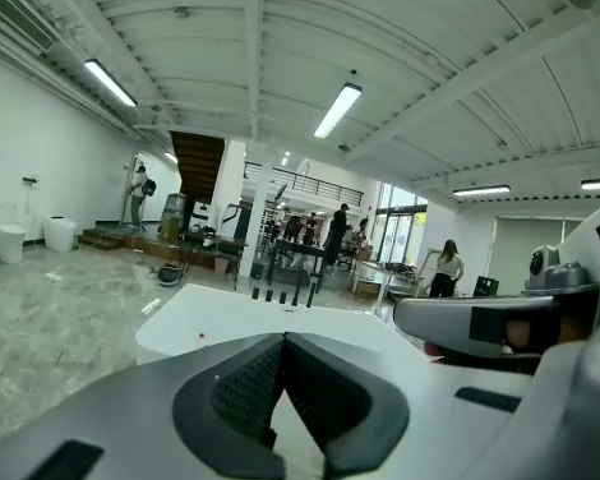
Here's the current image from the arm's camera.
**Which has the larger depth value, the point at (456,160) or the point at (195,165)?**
point at (195,165)

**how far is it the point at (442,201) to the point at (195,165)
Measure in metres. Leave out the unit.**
6.60

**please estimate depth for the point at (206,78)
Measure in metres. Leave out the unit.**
1.98

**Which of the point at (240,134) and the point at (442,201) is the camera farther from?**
point at (442,201)

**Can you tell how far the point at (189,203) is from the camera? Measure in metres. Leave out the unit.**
4.26

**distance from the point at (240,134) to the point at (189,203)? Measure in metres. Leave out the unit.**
2.13

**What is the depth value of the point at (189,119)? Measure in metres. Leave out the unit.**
3.14

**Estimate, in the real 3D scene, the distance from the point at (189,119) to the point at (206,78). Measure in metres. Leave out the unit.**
1.52

